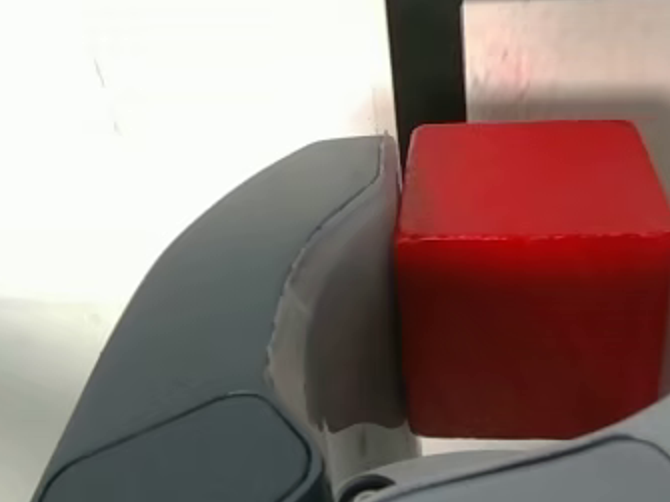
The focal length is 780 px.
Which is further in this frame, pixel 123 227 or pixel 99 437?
pixel 123 227

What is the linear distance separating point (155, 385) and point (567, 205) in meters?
0.064

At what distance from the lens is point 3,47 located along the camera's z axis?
0.211m

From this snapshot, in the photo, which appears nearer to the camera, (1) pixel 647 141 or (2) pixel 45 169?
(1) pixel 647 141

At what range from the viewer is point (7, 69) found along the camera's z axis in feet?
0.704

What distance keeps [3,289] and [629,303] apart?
0.214m

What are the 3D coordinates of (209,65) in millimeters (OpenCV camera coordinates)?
(-32, -48, 200)

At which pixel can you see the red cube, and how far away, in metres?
[533, 277], 0.108 metres

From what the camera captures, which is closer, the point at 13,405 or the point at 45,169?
the point at 45,169

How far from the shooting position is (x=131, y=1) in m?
0.195

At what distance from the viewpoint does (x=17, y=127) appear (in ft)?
0.737

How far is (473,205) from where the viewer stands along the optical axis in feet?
0.380

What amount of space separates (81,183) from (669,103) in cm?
16.1

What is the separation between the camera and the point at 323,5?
18.5 centimetres

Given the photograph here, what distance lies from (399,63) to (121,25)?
0.235 feet

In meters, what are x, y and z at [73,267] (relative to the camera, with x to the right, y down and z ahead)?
(-0.081, 0.005, 0.249)

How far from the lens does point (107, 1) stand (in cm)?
19.7

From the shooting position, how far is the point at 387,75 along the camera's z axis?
191mm
